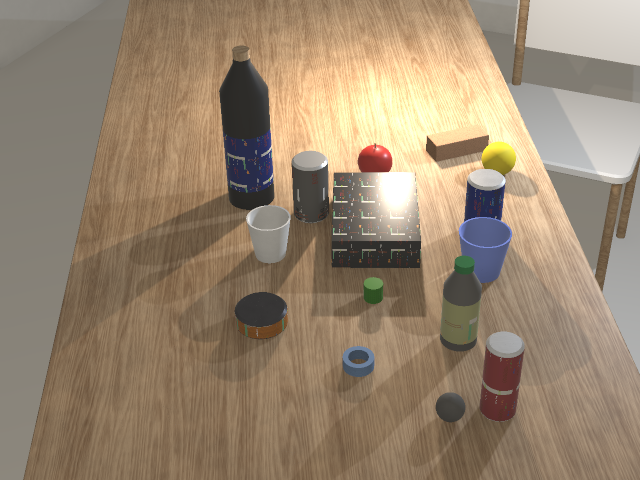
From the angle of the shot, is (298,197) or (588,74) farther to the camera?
(588,74)

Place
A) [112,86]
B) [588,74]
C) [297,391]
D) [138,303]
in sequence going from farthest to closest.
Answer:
[588,74] > [112,86] > [138,303] > [297,391]

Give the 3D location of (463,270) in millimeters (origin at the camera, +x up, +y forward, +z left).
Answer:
(-46, 1498, -214)

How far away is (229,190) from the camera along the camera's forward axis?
6.255 feet

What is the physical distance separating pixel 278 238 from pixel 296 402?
34.3 centimetres

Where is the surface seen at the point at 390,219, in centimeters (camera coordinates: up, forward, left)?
(3.6, 176.8, -12.4)

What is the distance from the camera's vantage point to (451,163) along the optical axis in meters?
2.02

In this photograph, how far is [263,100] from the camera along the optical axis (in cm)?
178.6

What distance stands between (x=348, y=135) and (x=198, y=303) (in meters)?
0.60

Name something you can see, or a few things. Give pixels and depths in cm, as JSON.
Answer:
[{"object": "bottle", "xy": [461, 306], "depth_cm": 152.1}]

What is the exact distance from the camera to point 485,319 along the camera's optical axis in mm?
1636

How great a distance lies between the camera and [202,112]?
221.2 cm

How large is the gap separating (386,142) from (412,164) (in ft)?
0.33

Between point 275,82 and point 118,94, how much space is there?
1.179 feet

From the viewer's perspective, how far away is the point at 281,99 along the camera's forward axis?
88.69 inches

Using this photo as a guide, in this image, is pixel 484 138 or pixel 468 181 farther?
pixel 484 138

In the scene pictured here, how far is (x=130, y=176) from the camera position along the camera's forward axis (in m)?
2.01

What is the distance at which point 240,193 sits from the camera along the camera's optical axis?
6.185 ft
